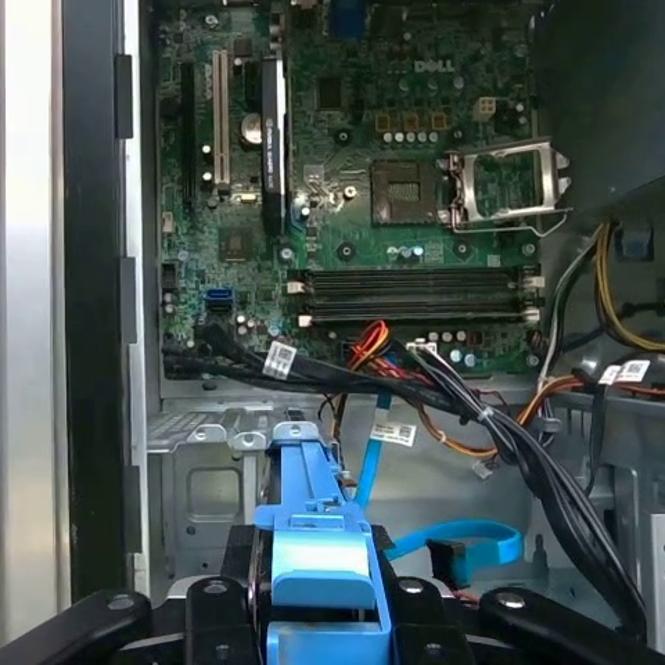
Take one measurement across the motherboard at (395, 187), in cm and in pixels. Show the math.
Physical size ≈ 24.3 cm
Opposite edges: (160, 187), (542, 187)
Apparent size = 542 - 160 = 382 px
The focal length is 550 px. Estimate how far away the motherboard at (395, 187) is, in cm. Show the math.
Depth = focal length * physical size / apparent size = 550 * 24.3 / 382 = 35.0 cm
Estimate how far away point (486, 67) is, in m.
0.359
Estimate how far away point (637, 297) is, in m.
0.366
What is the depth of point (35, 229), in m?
0.374
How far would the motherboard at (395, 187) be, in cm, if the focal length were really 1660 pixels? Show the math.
Depth = focal length * physical size / apparent size = 1660 * 24.3 / 382 = 105.6 cm
